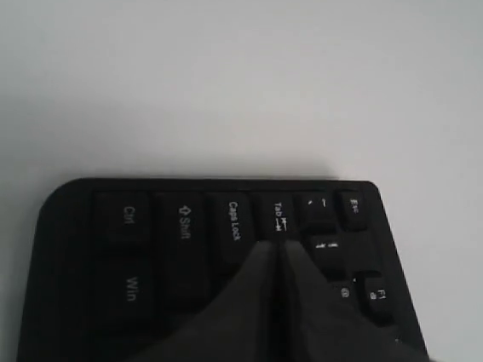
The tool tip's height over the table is 0.049m.
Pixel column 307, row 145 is 0.000m above the table.
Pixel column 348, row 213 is 0.021m above the table.
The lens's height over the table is 0.160m.
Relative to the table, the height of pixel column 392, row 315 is 0.022m.
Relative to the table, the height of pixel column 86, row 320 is 0.016m.
